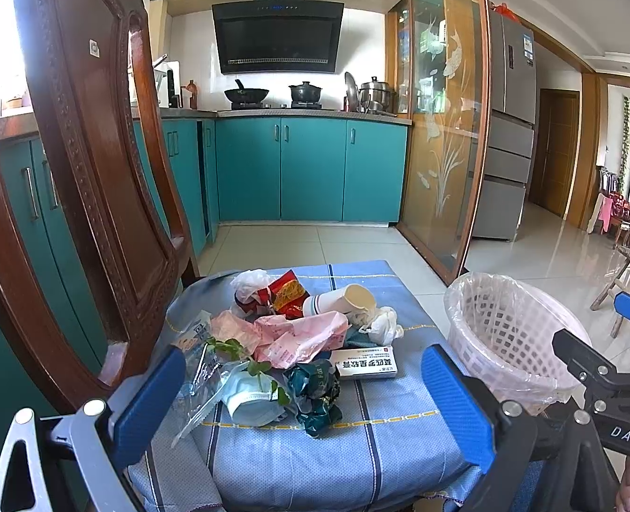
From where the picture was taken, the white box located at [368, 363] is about 32.1 centimeters away.
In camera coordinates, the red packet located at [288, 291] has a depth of 42.5 centimeters.
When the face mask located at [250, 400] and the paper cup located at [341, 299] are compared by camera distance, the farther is the paper cup.
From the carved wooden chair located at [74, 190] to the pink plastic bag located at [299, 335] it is 28.3 centimeters.
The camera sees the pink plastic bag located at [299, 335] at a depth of 32.3 centimeters.
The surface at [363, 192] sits 192.3 centimeters from the camera.
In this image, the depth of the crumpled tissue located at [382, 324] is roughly 33.9 centimeters.
